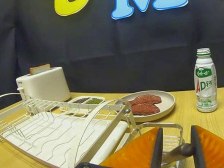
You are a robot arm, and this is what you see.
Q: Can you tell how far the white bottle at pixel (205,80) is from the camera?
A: 0.361 m
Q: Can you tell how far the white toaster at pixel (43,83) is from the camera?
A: 0.619 m
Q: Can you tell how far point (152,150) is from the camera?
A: 0.106 m
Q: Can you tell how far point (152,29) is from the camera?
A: 0.612 m
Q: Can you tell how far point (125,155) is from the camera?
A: 0.103 m
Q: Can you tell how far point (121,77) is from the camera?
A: 0.735 m
